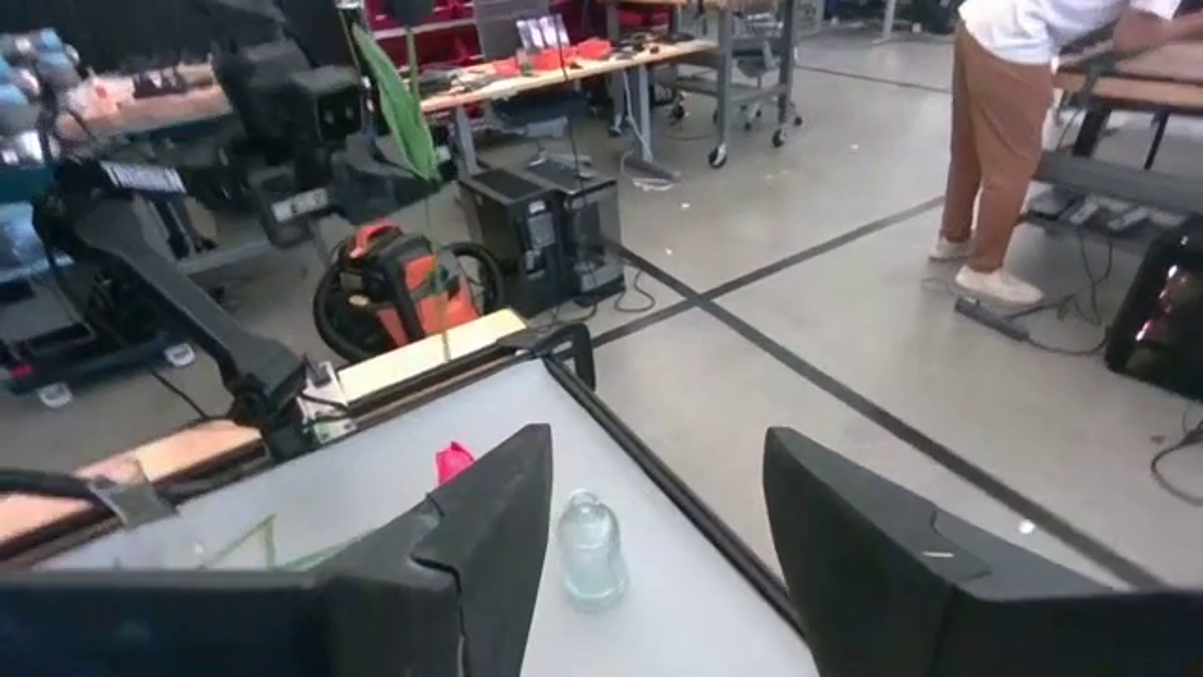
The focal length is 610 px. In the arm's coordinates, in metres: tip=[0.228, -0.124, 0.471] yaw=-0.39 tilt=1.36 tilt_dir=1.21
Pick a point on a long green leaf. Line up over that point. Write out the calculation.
Long green leaf: at (399, 102)
Where the gripper would land: below the picture
Offset right in the picture ≈ -0.152 m
Offset up in the picture ≈ 0.353 m
Picture right, in the arm's axes = (cos(yaw), sin(yaw)) = (cos(-0.39), sin(-0.39)) = (0.925, -0.380)
Picture up, in the arm's axes = (-sin(yaw), cos(yaw)) = (0.380, 0.925)
Move = offset right × picture right + offset up × picture up = -0.152 × (0.925, -0.380) + 0.353 × (0.380, 0.925) = (-0.006, 0.384) m
Goal = tip + move = (0.228, -0.124) + (-0.006, 0.384) = (0.222, 0.260) m
Length of the move = √((-0.006)² + 0.384²) = 0.384 m
Lined up to begin with (within 0.02 m)? 0.384 ≥ 0.02, so no
